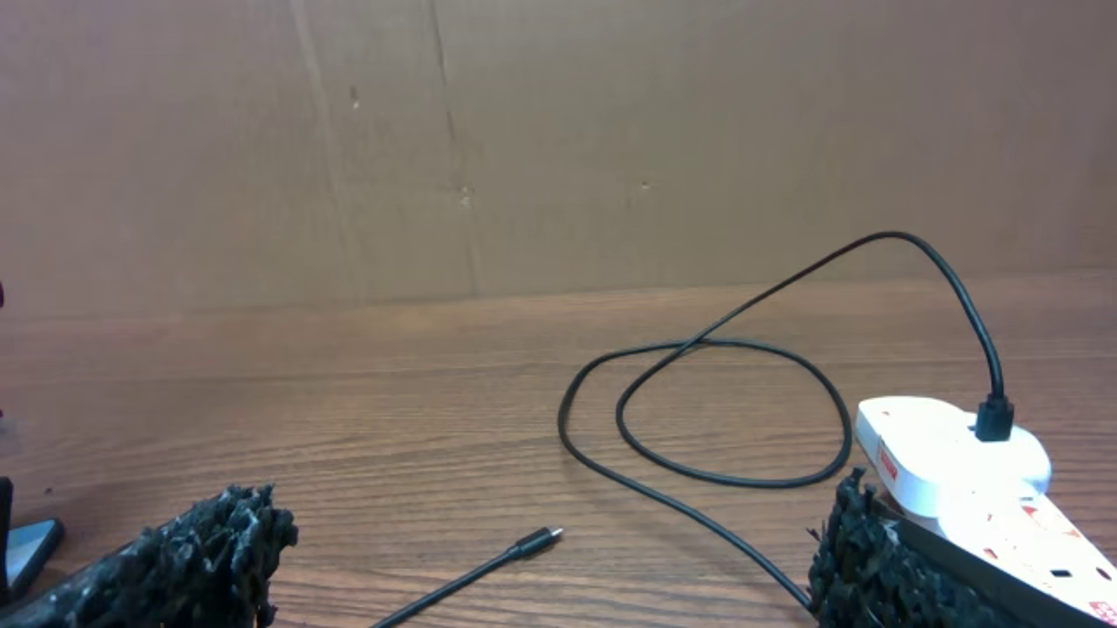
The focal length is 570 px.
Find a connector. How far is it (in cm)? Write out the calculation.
Position in the image: (995, 410)
Edge pixels: (991, 440), (998, 397)
Size in the image = √((998 − 991)² + (440 − 397)²) = 44 px
True size ≈ 2.3 cm
Distance from the camera = focal length × true size ÷ size in the image = 570 × 2.3 ÷ 44 = 29.8 cm
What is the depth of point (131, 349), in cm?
62.5
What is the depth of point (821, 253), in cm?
60.2
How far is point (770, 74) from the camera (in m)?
0.537
